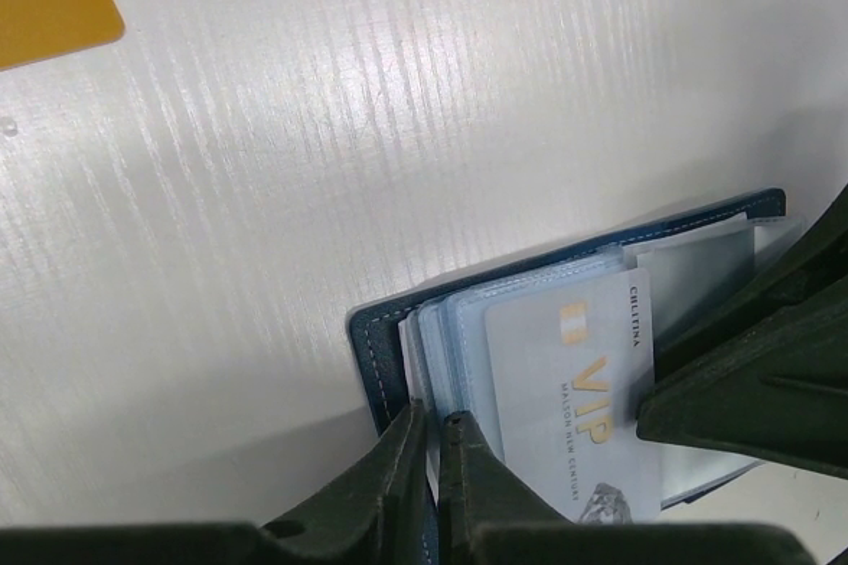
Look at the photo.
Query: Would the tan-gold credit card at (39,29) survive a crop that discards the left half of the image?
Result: No.
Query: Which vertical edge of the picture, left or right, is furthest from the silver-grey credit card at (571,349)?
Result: Left.
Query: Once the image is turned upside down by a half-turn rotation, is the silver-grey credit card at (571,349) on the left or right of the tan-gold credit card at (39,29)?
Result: Left.
